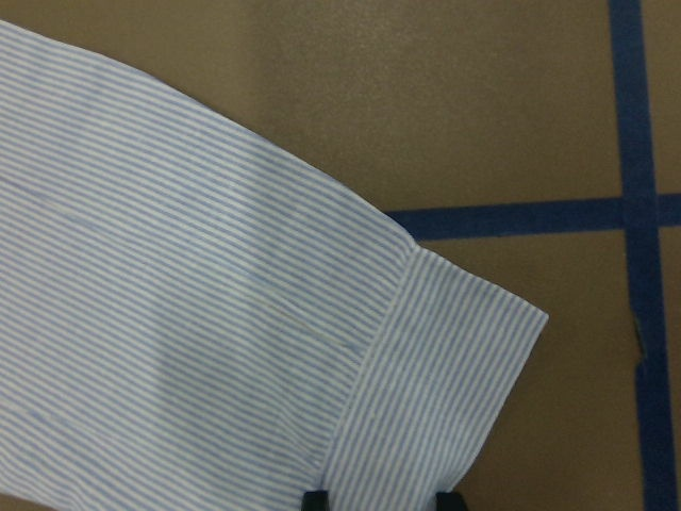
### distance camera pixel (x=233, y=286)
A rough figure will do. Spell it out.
Sixteen centimetres

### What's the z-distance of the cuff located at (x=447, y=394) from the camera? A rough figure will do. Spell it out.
Fifteen centimetres

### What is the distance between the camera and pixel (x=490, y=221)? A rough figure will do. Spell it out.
Fifteen centimetres

